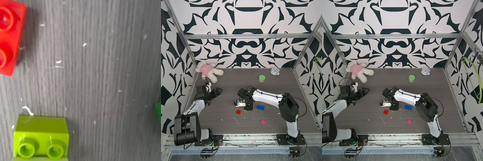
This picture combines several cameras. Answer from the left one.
Distance (the table at pixel x=131, y=3, the spot at x=84, y=108)	6.0 cm
the spot at x=129, y=145 ↔ the spot at x=11, y=88 distance	8.8 cm
camera depth of the spot at x=80, y=118	11.9 cm
